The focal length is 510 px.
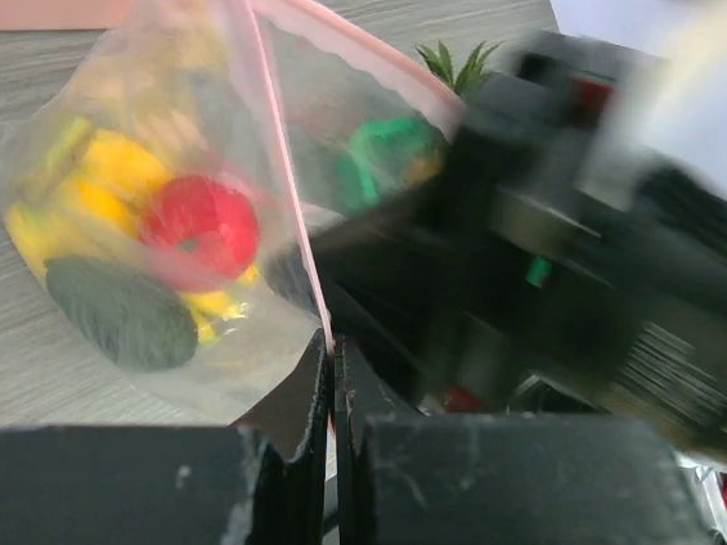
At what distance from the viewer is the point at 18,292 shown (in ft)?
1.112

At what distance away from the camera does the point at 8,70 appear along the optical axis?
0.347 meters

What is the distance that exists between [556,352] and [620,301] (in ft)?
0.066

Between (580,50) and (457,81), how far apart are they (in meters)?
0.325

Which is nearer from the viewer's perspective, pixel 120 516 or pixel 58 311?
pixel 120 516

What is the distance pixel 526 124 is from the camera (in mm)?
115

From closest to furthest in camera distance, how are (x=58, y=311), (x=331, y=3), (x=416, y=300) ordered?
(x=416, y=300), (x=58, y=311), (x=331, y=3)

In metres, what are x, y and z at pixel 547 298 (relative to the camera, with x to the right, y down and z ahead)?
(0.043, 0.006, 0.118)

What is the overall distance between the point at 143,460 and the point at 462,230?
0.103 metres

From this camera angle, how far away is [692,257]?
0.338 ft

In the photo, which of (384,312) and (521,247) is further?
(384,312)

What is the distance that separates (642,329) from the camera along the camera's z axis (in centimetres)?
10.8

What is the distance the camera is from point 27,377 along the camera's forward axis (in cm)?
33.7

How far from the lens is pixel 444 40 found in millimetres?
571

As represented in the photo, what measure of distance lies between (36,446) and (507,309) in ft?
0.357

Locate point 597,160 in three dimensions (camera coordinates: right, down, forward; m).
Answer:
(0.051, -0.025, 0.112)

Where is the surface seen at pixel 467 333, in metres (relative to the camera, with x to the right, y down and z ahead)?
(0.027, 0.016, 0.133)

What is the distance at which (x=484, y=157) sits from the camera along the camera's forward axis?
0.382 ft

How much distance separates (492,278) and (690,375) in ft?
0.149

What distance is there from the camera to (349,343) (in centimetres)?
13.2

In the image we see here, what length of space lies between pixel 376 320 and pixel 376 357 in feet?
0.039

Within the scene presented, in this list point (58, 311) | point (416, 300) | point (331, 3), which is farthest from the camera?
point (331, 3)

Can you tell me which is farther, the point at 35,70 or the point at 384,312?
the point at 35,70
